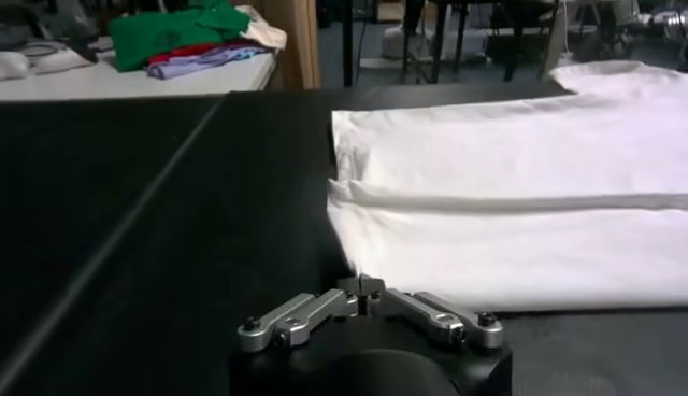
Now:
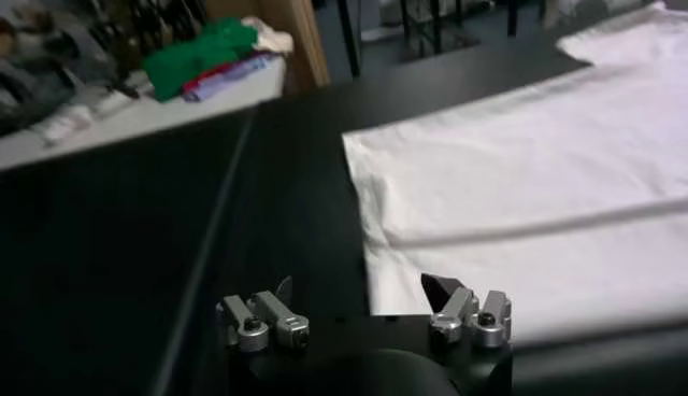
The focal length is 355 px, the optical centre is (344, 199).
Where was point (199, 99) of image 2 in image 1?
[164, 77]
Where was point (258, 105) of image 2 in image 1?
[230, 94]
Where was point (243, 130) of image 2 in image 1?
[202, 119]
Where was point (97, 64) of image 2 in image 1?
[75, 25]
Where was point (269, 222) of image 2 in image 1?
[196, 240]
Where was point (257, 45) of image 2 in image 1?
[246, 34]
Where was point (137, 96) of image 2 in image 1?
[94, 60]
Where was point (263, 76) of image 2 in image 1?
[244, 68]
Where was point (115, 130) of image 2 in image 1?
[51, 90]
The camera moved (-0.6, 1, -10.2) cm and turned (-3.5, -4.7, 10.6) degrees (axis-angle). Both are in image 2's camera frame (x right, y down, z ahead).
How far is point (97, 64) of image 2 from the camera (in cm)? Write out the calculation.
Match in image 1: (75, 25)
Lens distortion: small
With the camera's turn undone = (75, 25) rotated by (3.5, 4.7, -10.6) degrees = (84, 58)
Parallax in x = 84 - 97 = -13 px
Pixels from centre = 84 - 344 = -260 px
Depth = (focal length · move right - pixels from centre · move ahead) / parallax = (355 · (-0.6) - (-260) · (-10.2)) / (-13) = (-213 - 2652) / (-13) = -2865 / (-13) = 220.4 cm
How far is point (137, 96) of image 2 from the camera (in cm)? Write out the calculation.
Match in image 1: (94, 60)
Lens distortion: small
With the camera's turn undone = (94, 60) rotated by (3.5, 4.7, -10.6) degrees = (108, 88)
Parallax in x = 108 - 137 = -29 px
Pixels from centre = 108 - 344 = -236 px
Depth = (focal length · move right - pixels from centre · move ahead) / parallax = (355 · (-0.6) - (-236) · (-10.2)) / (-29) = (-213 - 2407.2) / (-29) = -2620.2 / (-29) = 90.4 cm
